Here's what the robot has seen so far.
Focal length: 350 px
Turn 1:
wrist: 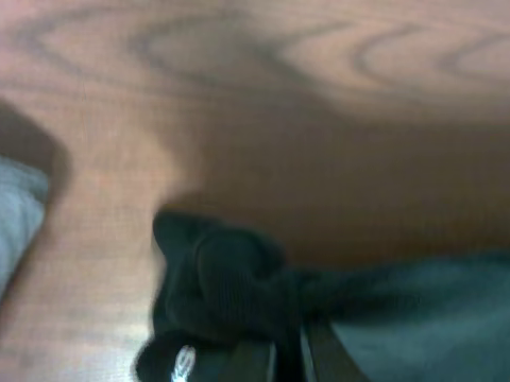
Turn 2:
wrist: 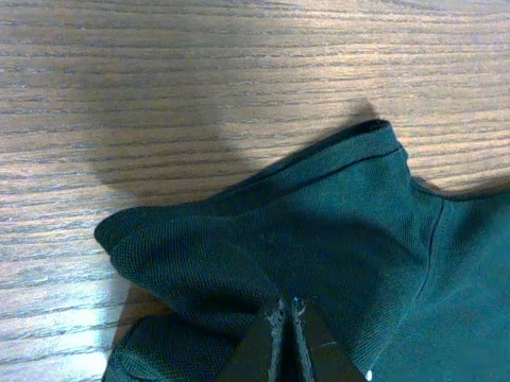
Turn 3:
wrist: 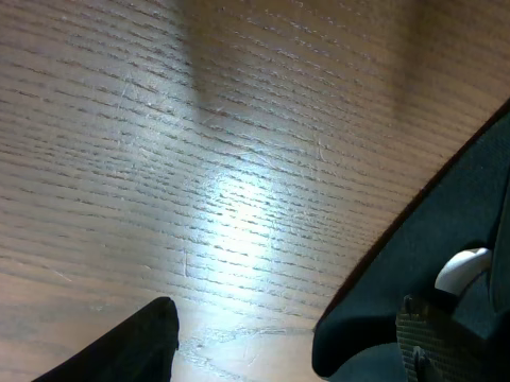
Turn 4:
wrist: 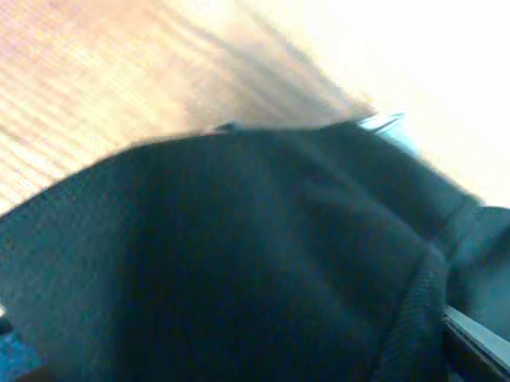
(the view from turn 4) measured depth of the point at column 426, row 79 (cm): 36.8
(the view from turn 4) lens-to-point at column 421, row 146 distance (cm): 35.1
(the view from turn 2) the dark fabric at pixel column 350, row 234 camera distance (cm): 17.8
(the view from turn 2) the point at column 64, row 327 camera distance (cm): 15.7
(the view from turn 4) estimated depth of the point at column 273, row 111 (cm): 31.8
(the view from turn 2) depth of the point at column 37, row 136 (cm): 15.1
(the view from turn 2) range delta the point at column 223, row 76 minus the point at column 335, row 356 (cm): 10.7
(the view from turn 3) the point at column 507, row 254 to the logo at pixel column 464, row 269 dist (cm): 2.0
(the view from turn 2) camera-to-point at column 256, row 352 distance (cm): 6.4
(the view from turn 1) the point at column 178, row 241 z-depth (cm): 28.1
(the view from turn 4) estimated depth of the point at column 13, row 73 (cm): 26.8
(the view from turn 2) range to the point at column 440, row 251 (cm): 19.7
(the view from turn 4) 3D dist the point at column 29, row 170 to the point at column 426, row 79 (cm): 38.2
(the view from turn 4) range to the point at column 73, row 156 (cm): 26.2
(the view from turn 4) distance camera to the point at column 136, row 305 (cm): 8.9
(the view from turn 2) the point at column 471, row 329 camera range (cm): 20.8
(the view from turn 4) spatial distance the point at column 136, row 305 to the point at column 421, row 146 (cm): 34.2
